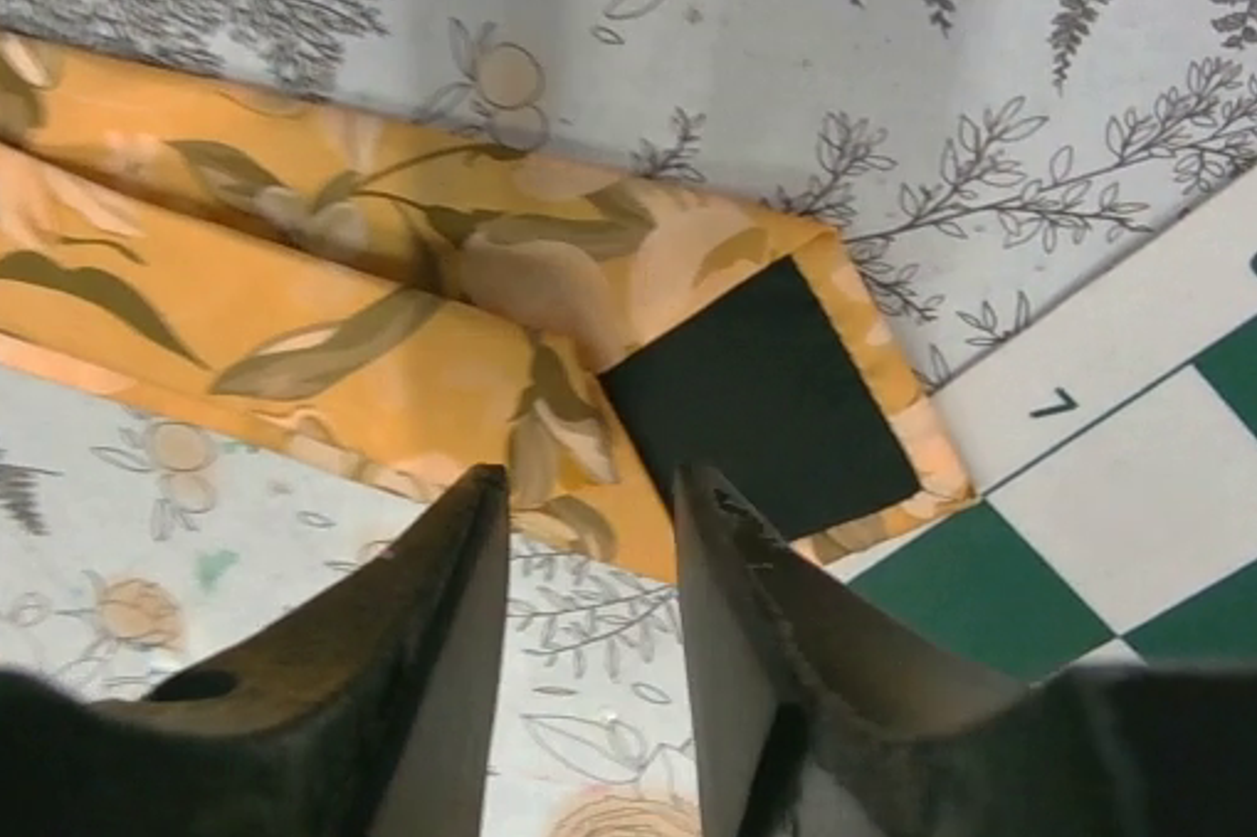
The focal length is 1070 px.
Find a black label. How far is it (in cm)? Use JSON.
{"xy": [759, 401], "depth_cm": 17.2}
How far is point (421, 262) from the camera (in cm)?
17.0
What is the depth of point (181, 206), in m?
0.172
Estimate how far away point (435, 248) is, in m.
0.168
